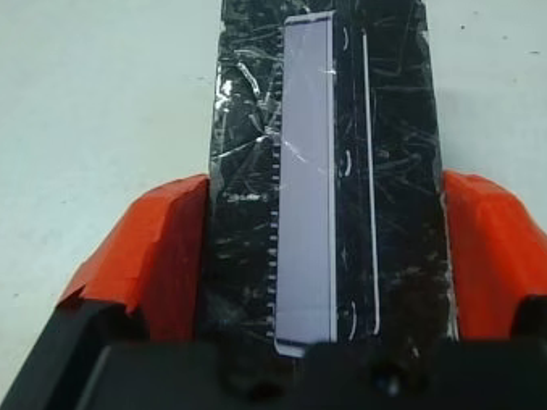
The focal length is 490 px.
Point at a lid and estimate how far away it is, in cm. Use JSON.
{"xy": [323, 136], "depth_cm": 12.4}
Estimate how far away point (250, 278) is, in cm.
11.1
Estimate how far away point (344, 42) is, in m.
0.134
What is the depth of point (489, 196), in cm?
10.4
